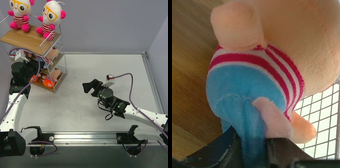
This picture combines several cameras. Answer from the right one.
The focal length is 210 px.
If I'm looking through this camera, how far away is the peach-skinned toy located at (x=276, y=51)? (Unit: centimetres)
~11.7 centimetres
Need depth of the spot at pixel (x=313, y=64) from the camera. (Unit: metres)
~0.125 metres
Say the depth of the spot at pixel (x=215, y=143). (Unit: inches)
~3.7 inches
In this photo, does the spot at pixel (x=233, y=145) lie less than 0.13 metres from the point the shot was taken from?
Yes
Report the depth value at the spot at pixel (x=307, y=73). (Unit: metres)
~0.126 metres
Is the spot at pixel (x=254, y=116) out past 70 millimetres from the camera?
Yes
